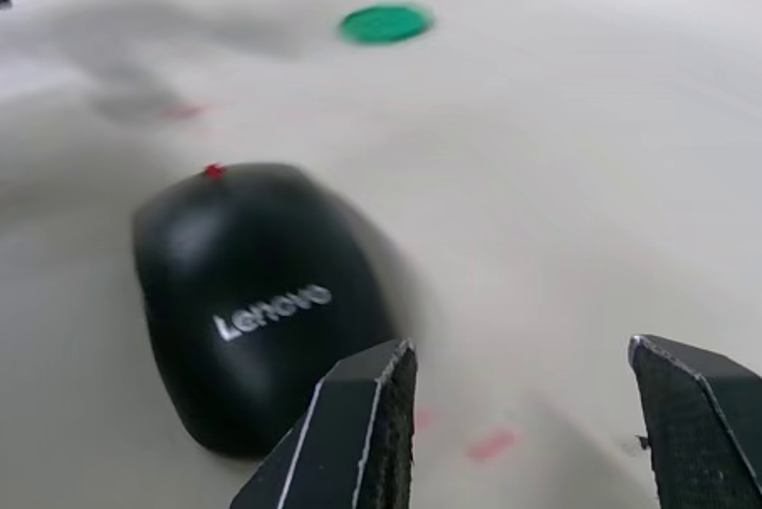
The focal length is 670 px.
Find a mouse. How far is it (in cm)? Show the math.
Pixel: (264, 289)
Edge pixels: (154, 357), (360, 238)
Apparent size = sqrt((360 - 154)**2 + (357 - 238)**2) = 238 px
Physical size ~ 6.5 cm
Depth = focal length * physical size / apparent size = 670 * 6.5 / 238 = 18.3 cm
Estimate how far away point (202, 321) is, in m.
0.163
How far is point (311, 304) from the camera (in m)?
0.168
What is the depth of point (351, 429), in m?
0.068
